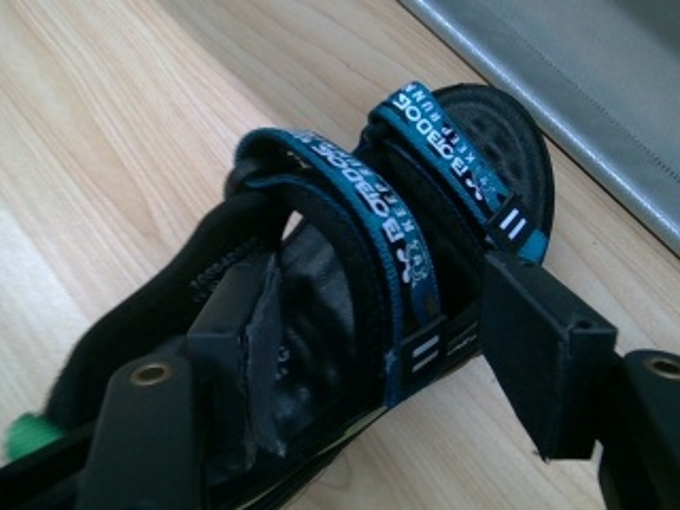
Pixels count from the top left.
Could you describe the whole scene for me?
A black sandal with blue straps carrying white lettering sits on a light wood-look surface, with two black gripper fingers reaching in around it. A silvery grey item with a stitched line fills the upper right corner, and a bit of green shows at the lower left.
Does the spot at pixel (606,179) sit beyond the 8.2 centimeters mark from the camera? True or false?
true
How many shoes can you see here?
There is one shoe in view.
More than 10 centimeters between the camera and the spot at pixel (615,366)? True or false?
false
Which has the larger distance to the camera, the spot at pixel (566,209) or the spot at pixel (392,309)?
the spot at pixel (566,209)
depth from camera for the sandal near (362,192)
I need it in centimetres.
approx. 9.9 centimeters
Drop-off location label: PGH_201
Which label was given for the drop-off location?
The drop-off location label is PGH_201.
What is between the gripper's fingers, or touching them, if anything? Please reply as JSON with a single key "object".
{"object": "sandal"}
